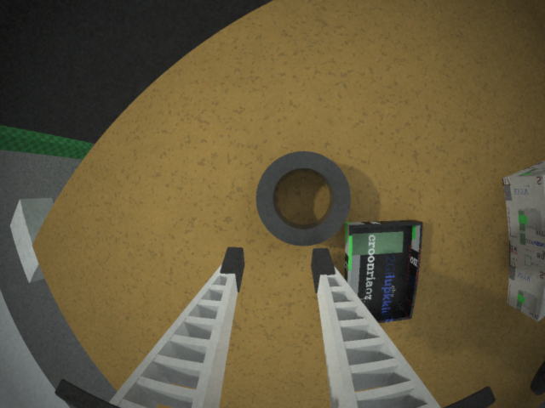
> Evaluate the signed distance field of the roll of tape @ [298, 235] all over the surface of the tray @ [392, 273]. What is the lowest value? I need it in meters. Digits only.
0.004
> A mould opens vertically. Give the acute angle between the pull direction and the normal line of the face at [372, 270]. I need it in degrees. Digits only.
0
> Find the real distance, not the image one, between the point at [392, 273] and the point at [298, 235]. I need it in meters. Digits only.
0.069
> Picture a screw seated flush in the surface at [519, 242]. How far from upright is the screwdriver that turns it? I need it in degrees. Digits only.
90
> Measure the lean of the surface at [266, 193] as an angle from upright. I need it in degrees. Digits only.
90
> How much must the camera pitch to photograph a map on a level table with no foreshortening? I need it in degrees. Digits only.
8
